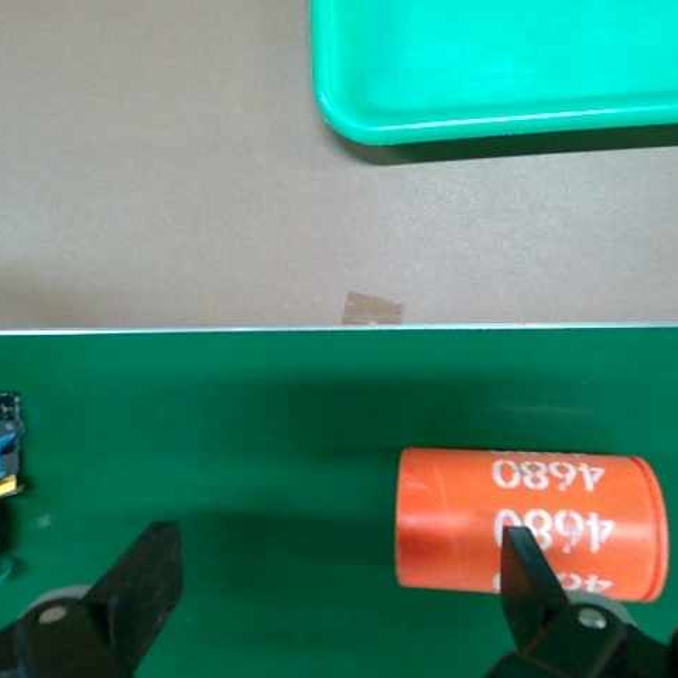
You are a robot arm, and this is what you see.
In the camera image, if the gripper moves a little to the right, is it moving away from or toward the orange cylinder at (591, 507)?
toward
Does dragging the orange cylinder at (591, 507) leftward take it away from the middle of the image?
no
